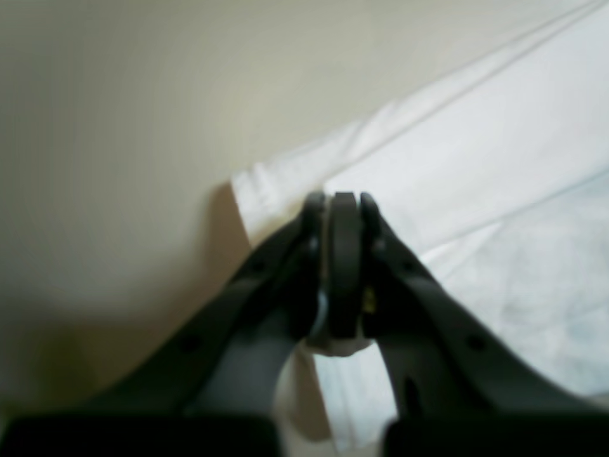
- What's the distance from my viewpoint to the surface at (582, 272)?
- It's about 163mm away.
- What's the distance from my viewpoint to the surface at (150, 209)?
- It's about 212mm away.
- What's the distance from my viewpoint to the surface at (188, 70)?
- It's about 198mm away.
- What's the distance from my viewpoint to the surface at (592, 268)?
- It's about 162mm away.
- What's the distance from my viewpoint to the surface at (224, 44)?
- It's about 193mm away.
- What's the distance from my viewpoint to the surface at (235, 105)?
- It's about 199mm away.
- How far away does the surface at (124, 49) sit from the point where this was shot?
- Maybe 199mm.
- Determine the distance from the surface at (224, 44) to the surface at (235, 105).
- About 32mm apart.
